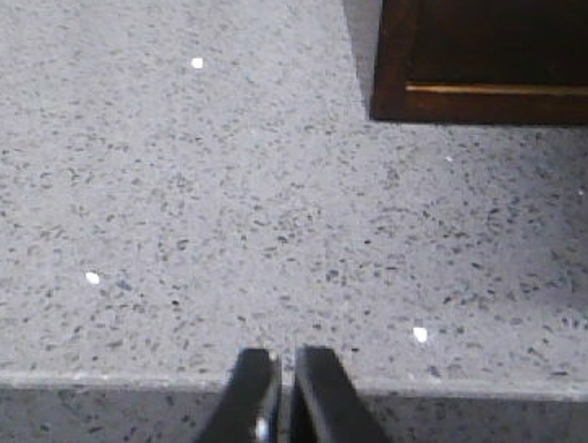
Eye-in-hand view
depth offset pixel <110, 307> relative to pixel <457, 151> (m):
-0.065
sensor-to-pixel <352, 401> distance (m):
0.097
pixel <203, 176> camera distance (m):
0.256
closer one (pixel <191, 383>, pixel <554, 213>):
pixel <191, 383>
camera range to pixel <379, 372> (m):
0.195
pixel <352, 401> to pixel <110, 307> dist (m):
0.123
